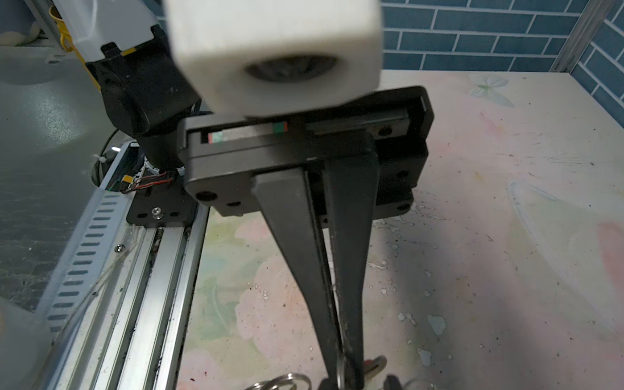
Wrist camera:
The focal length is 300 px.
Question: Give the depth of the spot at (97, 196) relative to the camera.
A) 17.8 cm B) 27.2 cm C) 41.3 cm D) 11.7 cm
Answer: C

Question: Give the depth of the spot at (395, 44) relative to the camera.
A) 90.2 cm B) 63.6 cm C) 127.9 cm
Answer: B

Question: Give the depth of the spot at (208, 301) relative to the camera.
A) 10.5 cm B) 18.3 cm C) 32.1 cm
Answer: C

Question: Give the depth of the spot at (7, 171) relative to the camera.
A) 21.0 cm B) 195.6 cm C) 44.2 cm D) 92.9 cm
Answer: C

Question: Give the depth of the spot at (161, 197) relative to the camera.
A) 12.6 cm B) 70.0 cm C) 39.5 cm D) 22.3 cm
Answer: C

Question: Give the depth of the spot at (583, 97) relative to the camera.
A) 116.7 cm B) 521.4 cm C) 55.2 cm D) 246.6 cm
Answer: C

